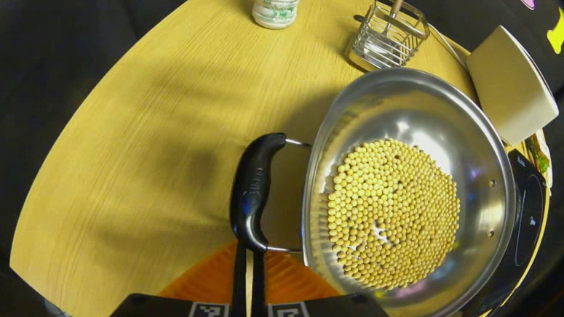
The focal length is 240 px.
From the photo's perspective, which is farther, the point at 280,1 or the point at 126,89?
the point at 280,1

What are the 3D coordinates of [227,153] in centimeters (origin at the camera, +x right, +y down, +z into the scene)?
(-4.7, -0.5, 19.6)

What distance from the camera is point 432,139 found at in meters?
0.243

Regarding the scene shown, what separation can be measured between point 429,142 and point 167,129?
0.290 meters

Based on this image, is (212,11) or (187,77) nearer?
(187,77)

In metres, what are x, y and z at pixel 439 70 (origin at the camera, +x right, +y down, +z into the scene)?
(0.317, -0.178, 0.347)

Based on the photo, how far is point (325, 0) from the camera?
0.357 metres

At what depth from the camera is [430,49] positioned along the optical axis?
37.1 centimetres

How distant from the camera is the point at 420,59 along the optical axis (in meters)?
0.346

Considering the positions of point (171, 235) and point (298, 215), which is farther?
point (298, 215)

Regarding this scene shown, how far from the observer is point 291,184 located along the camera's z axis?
200 millimetres

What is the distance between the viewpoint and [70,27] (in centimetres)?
28.0

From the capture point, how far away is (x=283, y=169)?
0.668 ft

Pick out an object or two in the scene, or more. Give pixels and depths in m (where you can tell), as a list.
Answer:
- steel pot [410, 198]: 0.218 m
- desk [133, 146]: 0.175 m
- wire basket [388, 34]

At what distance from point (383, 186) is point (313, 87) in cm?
14.2

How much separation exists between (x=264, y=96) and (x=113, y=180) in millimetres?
171

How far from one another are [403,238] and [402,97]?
0.161 meters

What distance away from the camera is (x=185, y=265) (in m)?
0.152
